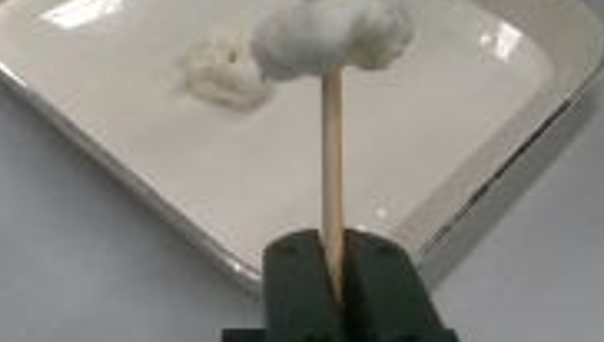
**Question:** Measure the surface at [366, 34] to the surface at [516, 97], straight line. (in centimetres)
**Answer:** 14.6 centimeters

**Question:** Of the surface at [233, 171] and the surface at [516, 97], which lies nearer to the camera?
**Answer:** the surface at [233, 171]

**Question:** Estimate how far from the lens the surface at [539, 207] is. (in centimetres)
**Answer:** 19.8 centimeters

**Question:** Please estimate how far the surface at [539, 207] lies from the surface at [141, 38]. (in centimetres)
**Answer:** 12.1 centimeters

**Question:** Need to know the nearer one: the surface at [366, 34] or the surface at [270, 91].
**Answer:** the surface at [366, 34]

